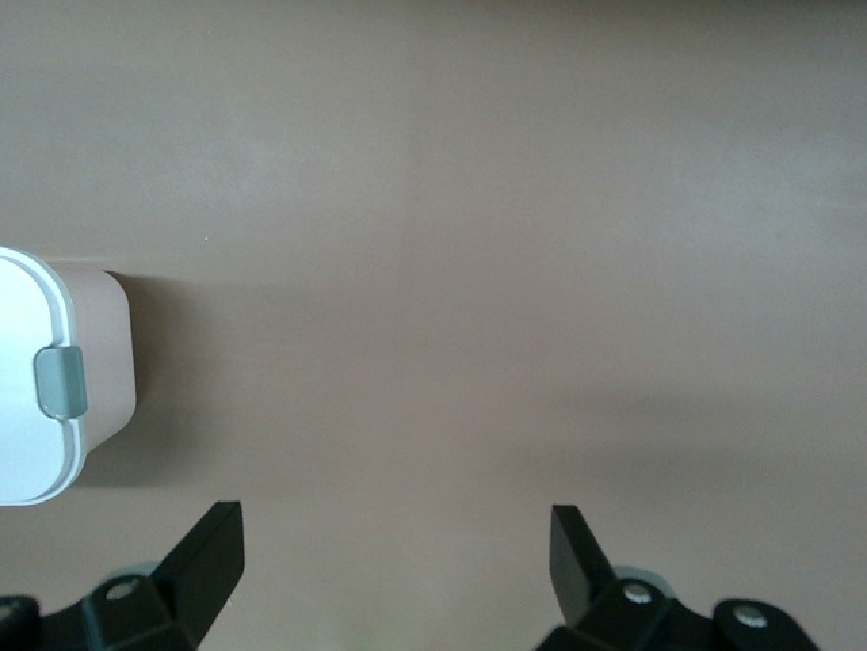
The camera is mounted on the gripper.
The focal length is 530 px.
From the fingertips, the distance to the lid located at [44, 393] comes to 42.3 cm.
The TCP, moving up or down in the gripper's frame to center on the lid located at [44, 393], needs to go 2.8 cm down.
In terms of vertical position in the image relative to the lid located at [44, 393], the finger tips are further down.
